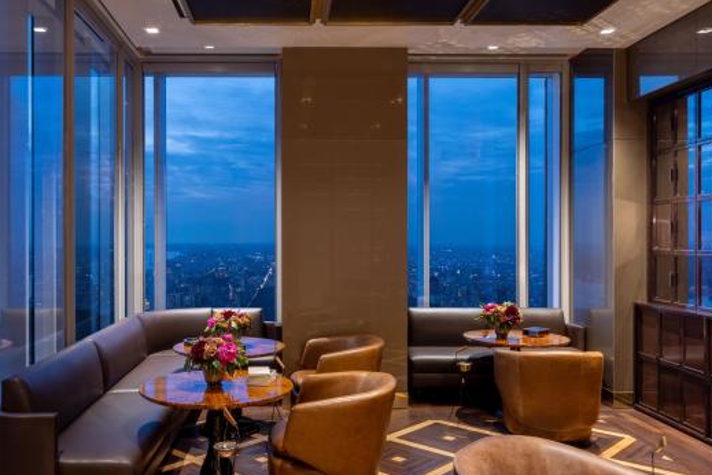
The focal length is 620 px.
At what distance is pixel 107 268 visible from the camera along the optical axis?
5.66m

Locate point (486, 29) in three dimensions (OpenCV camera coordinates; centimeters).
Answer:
(113, -183, 565)

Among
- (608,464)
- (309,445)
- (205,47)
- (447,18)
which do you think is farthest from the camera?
(205,47)

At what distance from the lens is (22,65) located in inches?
148

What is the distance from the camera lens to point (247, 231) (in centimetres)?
681

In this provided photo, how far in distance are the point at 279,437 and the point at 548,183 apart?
479 cm

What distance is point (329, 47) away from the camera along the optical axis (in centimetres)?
606

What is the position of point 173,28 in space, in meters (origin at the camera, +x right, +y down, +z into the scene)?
(-1.67, -1.89, 5.52)

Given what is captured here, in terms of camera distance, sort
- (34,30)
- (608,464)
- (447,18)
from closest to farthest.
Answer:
(608,464)
(34,30)
(447,18)

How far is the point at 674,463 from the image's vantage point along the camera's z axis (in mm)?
4501

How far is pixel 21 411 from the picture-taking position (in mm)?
2989

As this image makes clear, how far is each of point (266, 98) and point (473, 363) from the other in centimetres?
358

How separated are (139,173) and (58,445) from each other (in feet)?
13.2

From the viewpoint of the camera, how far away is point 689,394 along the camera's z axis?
5.28 meters

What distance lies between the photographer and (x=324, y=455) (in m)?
3.29

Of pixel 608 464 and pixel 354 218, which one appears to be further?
pixel 354 218

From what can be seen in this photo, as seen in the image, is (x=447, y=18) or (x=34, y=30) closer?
(x=34, y=30)

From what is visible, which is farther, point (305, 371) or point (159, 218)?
point (159, 218)

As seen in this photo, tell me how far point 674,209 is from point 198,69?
4939 millimetres

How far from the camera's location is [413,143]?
22.7 feet

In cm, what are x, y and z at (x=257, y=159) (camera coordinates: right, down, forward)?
(-112, -86, 681)

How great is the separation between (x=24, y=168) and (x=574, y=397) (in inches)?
165

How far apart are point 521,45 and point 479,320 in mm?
2730
